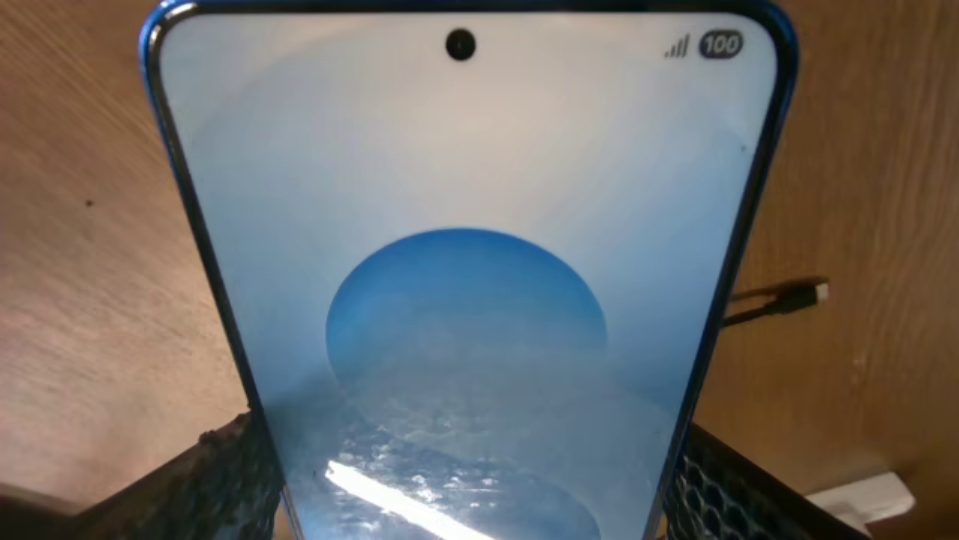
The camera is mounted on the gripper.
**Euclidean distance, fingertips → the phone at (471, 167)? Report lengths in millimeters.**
58 mm

